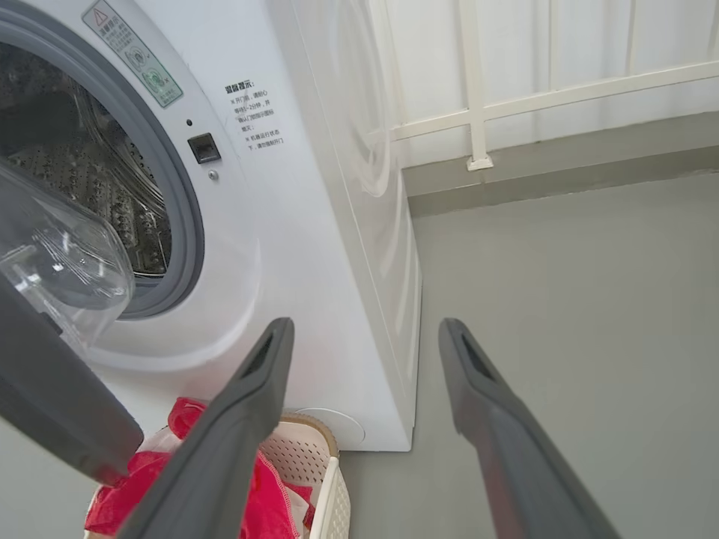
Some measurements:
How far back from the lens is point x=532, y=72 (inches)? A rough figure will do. 40 inches.
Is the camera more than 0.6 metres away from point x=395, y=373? No.
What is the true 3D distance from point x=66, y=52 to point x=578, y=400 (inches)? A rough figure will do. 28 inches.
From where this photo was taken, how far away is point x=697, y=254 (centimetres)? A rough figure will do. 68 centimetres.
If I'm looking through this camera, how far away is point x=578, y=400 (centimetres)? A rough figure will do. 52 centimetres.
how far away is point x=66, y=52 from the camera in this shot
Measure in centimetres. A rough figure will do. 28 centimetres.
